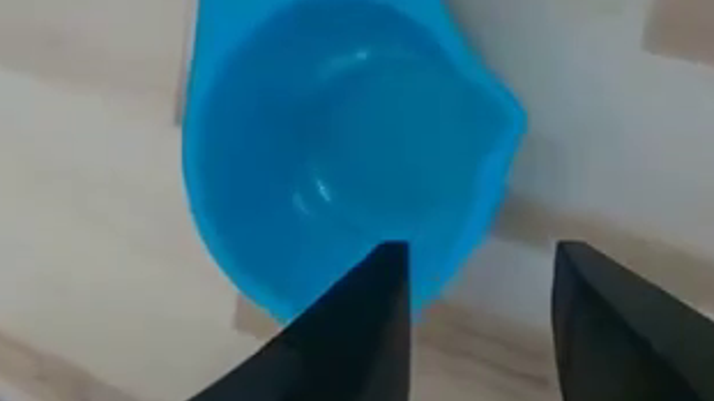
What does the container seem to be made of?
Smooth plastic
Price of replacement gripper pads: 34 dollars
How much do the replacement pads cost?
The replacement gripper pads cost 34 dollars.
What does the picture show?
A blue cup-like container with a pouring spout sits on a pale wood-look surface, with dark gripper fingers in front.
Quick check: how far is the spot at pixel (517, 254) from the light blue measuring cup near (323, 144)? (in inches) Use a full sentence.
In the real scene, the spot at pixel (517, 254) and the light blue measuring cup near (323, 144) are separated by 1.8 inches, point to point.
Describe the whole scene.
A bright blue, rounded container with a pointed spout is seen from above on a light wood-patterned surface. Two dark gripper fingers reach in from the bottom of the view. The image is somewhat blurry, and the container looks empty.
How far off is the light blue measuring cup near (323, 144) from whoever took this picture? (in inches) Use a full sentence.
The depth at the light blue measuring cup near (323, 144) is 6.0 inches.
